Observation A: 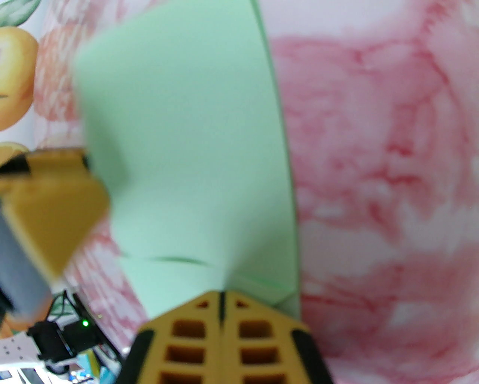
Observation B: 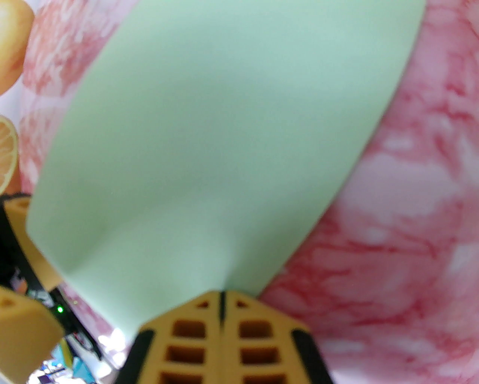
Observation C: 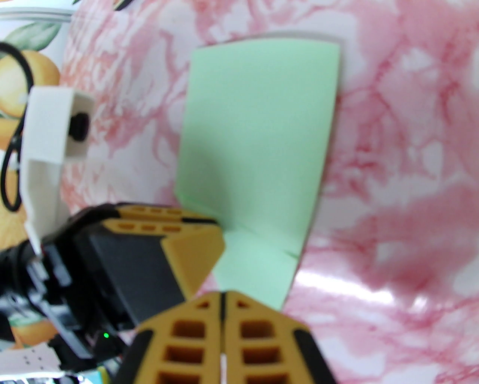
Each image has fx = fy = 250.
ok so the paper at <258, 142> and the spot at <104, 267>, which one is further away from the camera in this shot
paper at <258, 142>
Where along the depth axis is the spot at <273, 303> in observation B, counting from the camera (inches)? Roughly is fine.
3
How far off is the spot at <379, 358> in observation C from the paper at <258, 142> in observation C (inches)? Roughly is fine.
6
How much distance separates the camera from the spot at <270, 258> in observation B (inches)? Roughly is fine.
3
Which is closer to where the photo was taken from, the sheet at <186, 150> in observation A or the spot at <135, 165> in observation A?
sheet at <186, 150> in observation A
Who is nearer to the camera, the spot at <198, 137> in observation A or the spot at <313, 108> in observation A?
spot at <313, 108> in observation A
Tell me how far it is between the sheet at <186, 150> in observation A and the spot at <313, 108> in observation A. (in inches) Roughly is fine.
2
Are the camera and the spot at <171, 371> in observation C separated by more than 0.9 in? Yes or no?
yes
